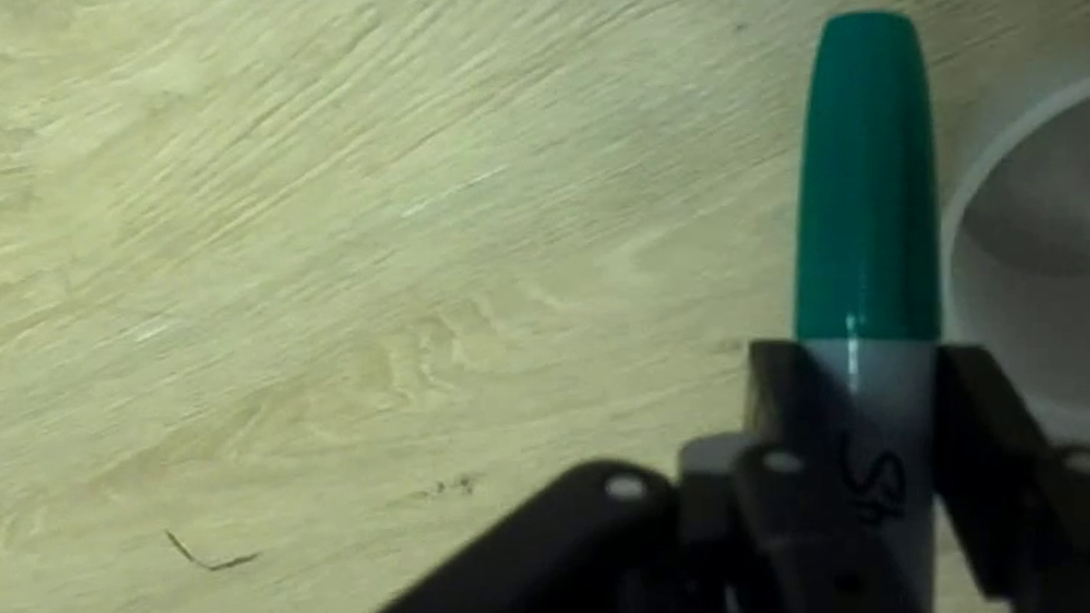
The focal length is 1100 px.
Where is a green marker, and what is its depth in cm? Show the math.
Pixel: (864, 244)
Endpoints: (794, 308), (939, 308)
Apparent span = 939 − 794 = 145 px
Real span ≈ 2.2 cm
Depth = focal length × real span ÷ apparent span = 1100 × 2.2 ÷ 145 = 16.7 cm
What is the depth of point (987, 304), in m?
0.37
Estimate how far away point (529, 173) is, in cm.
37.1
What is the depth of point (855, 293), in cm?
16.4
